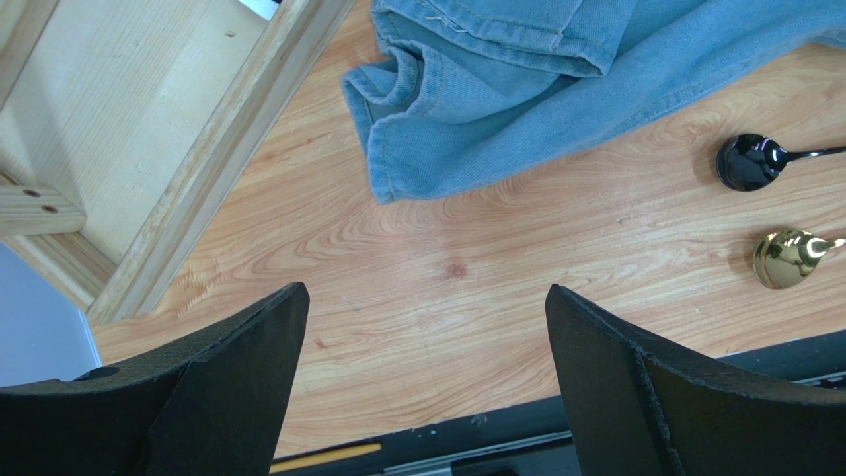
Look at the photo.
<question>State the lateral offset of the black spoon at 750,162 with respect to the gripper tips.
Options: right: 0.211 m | left: 0.211 m</question>
<answer>right: 0.211 m</answer>
<question>What is the lateral distance, with direction, from the gripper tips to the gold spoon at 790,258?
Options: left: 0.235 m | right: 0.235 m</question>
<answer>right: 0.235 m</answer>
<question>What is the projected distance from the fingertips to the gold spoon at 790,258 along the approach direction?
Options: 0.048 m | 0.090 m | 0.168 m</question>
<answer>0.090 m</answer>
